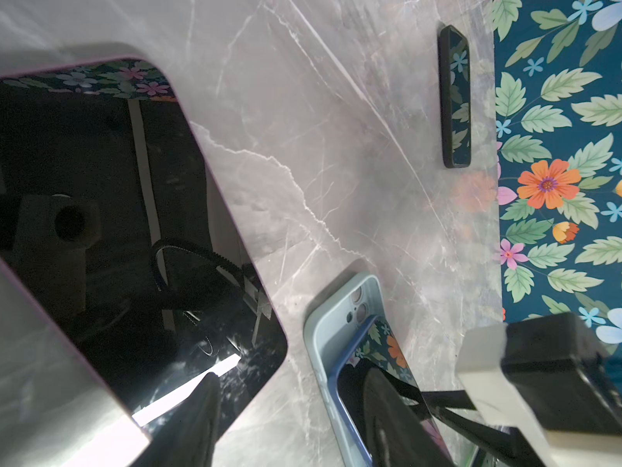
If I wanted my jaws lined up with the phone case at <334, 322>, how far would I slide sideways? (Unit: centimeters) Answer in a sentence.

The off-center distance of the phone case at <334, 322> from the gripper centerline is 2.9 cm right.

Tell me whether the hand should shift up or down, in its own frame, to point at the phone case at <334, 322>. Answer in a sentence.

In the gripper's frame, pointing straight at the phone case at <334, 322> requires the gripper to move down.

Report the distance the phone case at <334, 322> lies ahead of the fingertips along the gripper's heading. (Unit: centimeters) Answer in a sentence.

The along-axis distance from the fingertips to the phone case at <334, 322> works out to 7.8 cm.

